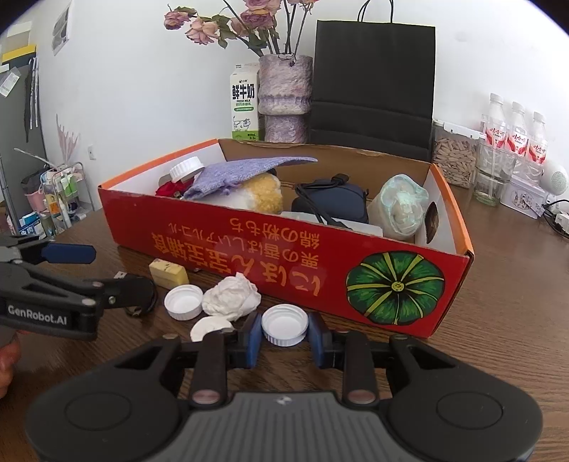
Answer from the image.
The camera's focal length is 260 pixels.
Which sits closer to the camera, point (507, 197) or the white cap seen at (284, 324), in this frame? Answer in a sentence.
The white cap seen at (284, 324) is in front.
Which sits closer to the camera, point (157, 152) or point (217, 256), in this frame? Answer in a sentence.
Point (217, 256) is in front.
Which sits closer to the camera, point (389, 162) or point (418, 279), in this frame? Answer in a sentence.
Point (418, 279) is in front.
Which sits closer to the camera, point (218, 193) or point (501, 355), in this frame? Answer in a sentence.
Point (501, 355) is in front.
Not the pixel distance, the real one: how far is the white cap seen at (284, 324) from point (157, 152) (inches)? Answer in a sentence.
I get 40.6 inches.
